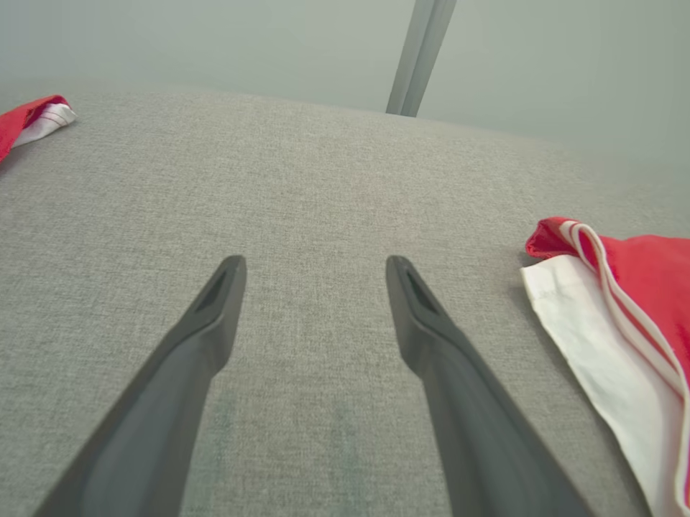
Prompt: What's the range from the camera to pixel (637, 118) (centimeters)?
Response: Pixel (637, 118) has a depth from the camera of 78.3 cm.

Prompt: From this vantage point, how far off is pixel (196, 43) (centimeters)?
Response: The distance from the camera to pixel (196, 43) is 58.1 cm.

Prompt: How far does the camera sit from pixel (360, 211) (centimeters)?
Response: The camera sees pixel (360, 211) at a depth of 23.7 cm.

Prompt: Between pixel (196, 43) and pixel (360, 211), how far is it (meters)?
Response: As the crow flies, pixel (360, 211) to pixel (196, 43) is 0.565 m.

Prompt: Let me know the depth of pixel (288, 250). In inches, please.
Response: Along the camera's viewing axis, pixel (288, 250) is 7.8 in out.

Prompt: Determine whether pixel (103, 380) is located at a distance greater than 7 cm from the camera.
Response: yes

